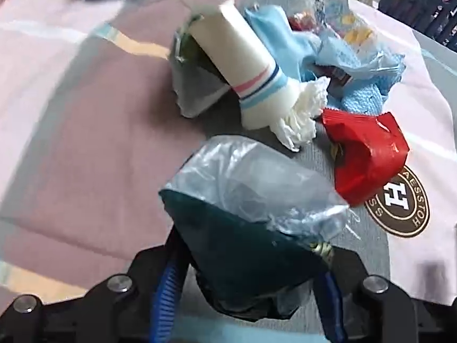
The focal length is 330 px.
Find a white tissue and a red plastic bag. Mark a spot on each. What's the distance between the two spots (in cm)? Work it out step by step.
White tissue: pixel (296, 130), depth ≈ 24.4 cm
Red plastic bag: pixel (372, 144), depth ≈ 23.2 cm
Offset across the image ≈ 5.8 cm
Depth offset = 24.4 - 23.2 = 1.2 cm
Total distance = √(offset across the image² + depth offset²) = √(5.8² + 1.2²) = 5.9 cm
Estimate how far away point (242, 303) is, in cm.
10.0
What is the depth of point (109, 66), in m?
0.244
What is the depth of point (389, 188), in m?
0.264
